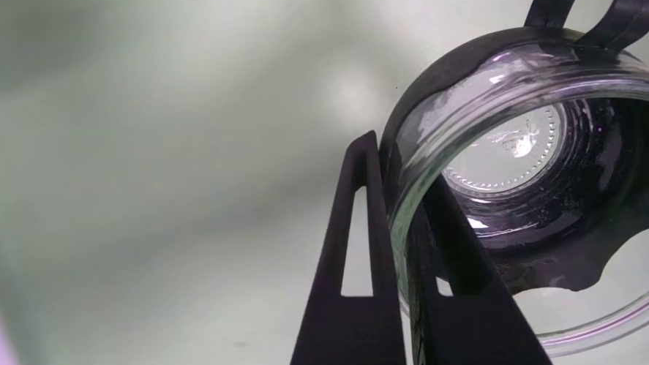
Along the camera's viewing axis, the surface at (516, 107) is 8.8 cm out.
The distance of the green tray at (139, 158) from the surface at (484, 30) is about 16.8 cm.
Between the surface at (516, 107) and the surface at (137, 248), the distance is 18.4 cm.
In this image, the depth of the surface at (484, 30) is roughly 21.1 cm.
